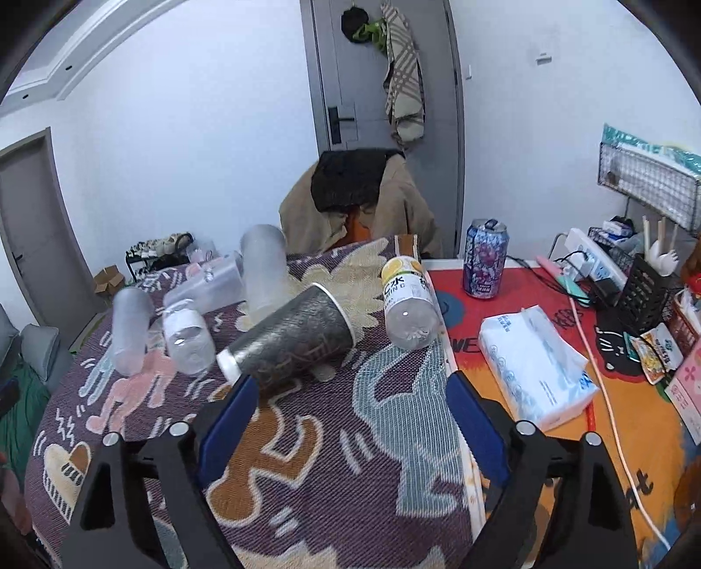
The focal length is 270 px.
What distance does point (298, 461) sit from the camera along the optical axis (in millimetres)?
219

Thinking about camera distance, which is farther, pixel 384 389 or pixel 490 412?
pixel 384 389

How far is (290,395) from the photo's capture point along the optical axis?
0.284 meters

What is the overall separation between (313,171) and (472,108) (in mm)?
1051

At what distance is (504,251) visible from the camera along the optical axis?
340 millimetres

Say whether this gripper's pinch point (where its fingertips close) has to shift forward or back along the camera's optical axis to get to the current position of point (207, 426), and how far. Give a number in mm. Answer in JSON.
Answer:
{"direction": "back", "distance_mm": 58}

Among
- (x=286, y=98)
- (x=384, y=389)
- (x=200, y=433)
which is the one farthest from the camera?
(x=286, y=98)

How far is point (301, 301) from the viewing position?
0.944 ft

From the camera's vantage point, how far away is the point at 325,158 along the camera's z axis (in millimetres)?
908

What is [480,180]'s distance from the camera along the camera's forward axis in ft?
4.229

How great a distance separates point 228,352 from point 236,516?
17.0 cm

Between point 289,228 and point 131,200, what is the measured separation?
1728 mm

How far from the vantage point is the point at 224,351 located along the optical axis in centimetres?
26.0

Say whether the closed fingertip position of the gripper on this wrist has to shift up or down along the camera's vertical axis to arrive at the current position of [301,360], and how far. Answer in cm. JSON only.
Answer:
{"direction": "down", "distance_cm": 2.5}

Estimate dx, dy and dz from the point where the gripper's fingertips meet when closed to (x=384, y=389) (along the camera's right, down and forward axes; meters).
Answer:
(0.036, 0.061, 0.151)

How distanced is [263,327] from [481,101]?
1512 mm

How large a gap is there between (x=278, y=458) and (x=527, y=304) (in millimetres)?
411

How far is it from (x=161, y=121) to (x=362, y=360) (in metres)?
2.105

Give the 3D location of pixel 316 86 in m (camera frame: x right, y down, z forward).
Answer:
(-0.198, -1.250, 1.203)

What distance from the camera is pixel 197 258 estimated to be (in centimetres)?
173.1

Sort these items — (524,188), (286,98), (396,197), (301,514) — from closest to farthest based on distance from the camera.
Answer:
(301,514), (396,197), (524,188), (286,98)

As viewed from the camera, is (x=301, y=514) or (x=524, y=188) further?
(x=524, y=188)

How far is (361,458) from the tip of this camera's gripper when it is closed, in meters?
0.142

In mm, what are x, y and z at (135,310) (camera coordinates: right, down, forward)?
(-372, 18, 357)

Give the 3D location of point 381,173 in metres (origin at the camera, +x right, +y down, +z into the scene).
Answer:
(0.099, -0.404, 0.786)

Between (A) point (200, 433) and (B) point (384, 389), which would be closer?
(A) point (200, 433)

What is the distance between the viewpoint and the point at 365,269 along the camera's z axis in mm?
445
